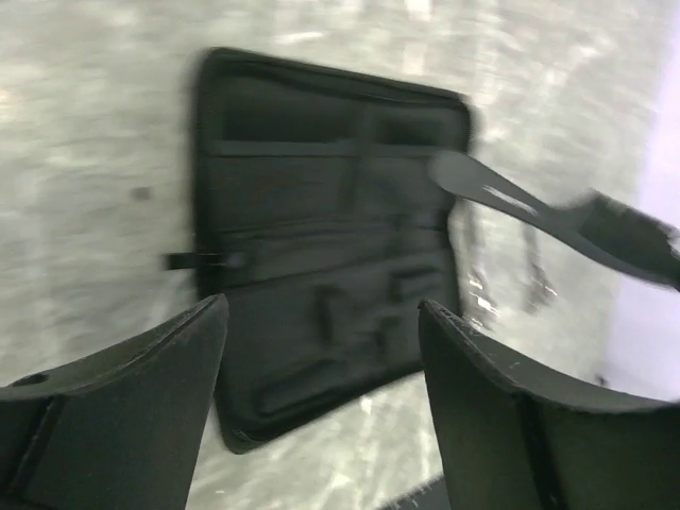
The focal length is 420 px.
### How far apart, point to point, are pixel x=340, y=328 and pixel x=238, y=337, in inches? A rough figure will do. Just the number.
3

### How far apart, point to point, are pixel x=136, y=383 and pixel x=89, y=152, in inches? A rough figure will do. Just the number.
6

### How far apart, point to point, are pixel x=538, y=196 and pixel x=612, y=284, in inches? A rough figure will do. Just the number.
14

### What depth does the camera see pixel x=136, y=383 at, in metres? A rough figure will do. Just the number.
0.08

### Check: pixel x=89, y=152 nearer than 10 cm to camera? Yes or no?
No

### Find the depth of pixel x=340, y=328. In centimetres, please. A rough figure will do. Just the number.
27

